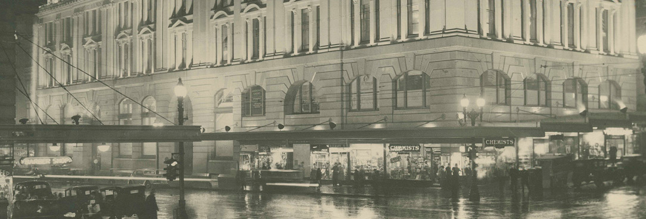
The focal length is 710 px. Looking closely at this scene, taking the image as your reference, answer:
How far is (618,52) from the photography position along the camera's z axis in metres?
49.8

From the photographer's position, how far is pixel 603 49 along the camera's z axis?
48875 millimetres

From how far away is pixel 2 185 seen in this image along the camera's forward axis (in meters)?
25.5

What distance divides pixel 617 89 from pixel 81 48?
46.9 meters

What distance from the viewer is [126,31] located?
61094 millimetres

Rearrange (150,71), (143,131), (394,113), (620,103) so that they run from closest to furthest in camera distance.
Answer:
(143,131) < (394,113) < (620,103) < (150,71)

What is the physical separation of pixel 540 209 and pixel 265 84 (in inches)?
986

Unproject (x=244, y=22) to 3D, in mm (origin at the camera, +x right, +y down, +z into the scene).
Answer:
(-5718, -6322, 51281)

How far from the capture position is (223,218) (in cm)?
2802

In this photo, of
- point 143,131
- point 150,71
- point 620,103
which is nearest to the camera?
point 143,131

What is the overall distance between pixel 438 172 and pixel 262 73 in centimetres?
1552

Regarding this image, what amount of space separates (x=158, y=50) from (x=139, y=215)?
3407 centimetres

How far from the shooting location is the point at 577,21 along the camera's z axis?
1822 inches

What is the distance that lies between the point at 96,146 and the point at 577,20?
1700 inches

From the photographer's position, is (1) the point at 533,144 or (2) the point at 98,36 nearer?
(1) the point at 533,144

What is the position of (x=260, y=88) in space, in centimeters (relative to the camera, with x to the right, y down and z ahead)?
(-450, -147, 5069)

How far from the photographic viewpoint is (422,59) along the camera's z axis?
40.4 metres

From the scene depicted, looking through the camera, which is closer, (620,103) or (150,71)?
(620,103)

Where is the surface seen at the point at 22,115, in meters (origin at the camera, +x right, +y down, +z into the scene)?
(-9.39, 0.18, 22.12)

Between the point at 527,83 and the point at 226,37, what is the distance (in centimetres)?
2230

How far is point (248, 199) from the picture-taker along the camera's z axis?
1476 inches

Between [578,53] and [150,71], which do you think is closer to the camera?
[578,53]

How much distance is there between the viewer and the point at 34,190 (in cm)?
3031
